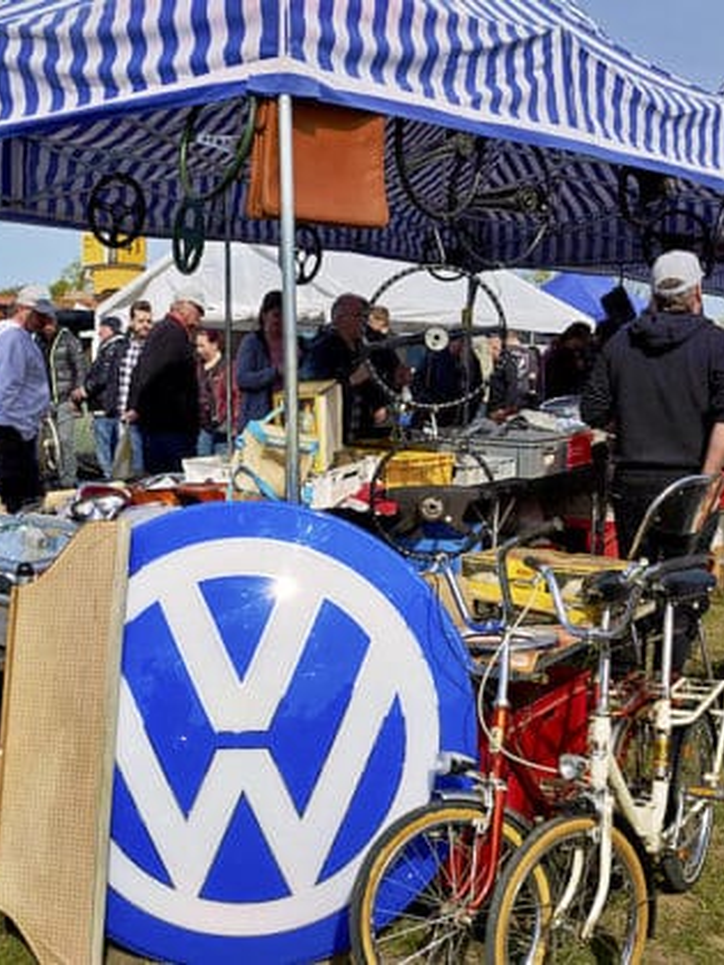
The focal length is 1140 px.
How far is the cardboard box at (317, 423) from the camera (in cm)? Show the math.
Edge pixels: (320, 380), (321, 472)
Physical size ≈ 33.8 cm
Apparent size = √((321 - 320)² + (472 - 380)²) = 92 px
Distance from the camera = focal length × physical size / apparent size = 1140 × 33.8 / 92 = 418.8 cm
